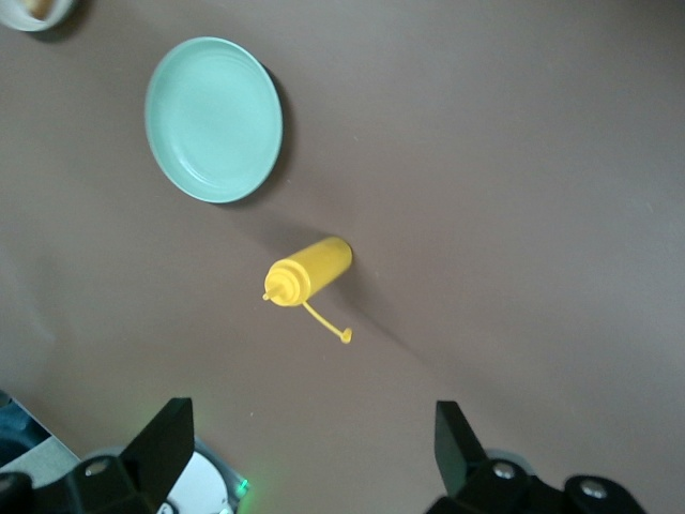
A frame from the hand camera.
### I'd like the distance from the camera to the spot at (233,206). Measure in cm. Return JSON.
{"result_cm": 56.5}

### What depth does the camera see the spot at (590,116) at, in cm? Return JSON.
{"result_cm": 40.8}

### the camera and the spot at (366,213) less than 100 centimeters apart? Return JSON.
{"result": true}

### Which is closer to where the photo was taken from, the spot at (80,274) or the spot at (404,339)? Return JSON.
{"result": "spot at (404,339)"}

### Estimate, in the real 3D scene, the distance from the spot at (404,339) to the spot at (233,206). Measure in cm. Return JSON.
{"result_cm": 28.9}

